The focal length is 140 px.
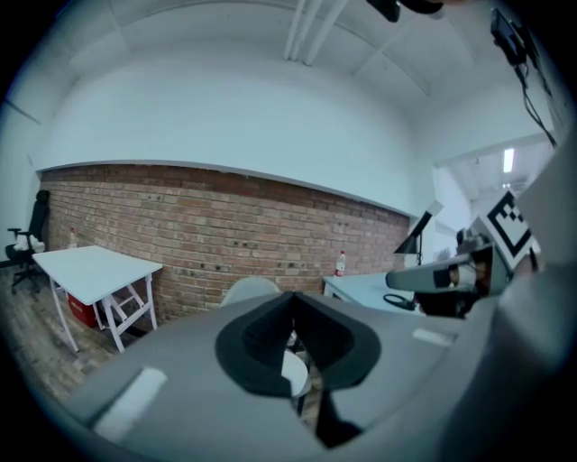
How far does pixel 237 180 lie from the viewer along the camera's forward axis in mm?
877

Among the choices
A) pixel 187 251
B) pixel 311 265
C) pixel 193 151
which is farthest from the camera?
pixel 311 265

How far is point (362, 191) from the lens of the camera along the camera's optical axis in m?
0.981

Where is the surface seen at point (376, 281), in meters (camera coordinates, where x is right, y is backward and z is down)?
(0.726, -0.986, 0.456)

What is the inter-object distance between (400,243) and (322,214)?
1.158 metres

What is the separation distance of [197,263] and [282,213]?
26.80 inches

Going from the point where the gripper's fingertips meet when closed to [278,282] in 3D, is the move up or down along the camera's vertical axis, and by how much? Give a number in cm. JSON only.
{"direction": "down", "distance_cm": 35.5}

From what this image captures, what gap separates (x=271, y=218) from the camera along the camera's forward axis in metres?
0.940

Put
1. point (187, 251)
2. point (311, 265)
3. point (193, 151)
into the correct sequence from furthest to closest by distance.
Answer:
1. point (311, 265)
2. point (187, 251)
3. point (193, 151)

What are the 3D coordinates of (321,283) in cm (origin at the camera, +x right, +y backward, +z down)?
(25.6, -104.2, 46.3)

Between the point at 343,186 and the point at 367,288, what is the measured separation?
749mm

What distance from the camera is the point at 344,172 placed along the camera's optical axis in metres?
0.931

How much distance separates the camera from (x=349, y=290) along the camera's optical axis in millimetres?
809

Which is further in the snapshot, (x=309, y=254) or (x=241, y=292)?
(x=309, y=254)

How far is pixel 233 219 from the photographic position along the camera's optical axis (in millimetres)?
869

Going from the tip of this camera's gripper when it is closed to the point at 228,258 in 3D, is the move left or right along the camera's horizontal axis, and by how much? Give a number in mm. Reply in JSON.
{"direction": "left", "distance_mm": 420}

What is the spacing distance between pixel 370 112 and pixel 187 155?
1.661 metres

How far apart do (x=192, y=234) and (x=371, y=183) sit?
1.411 metres

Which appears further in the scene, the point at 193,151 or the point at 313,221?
the point at 313,221

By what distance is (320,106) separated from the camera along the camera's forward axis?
2.839 feet

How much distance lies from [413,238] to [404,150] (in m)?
1.289

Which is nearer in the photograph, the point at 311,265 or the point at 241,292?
the point at 241,292

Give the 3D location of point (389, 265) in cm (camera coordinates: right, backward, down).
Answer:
(112.6, -130.0, 43.9)

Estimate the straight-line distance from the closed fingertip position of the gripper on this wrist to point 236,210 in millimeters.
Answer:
863

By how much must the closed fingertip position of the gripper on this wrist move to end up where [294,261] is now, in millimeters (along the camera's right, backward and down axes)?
(25, -871, 200)

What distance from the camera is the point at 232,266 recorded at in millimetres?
860

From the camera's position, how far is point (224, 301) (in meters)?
0.637
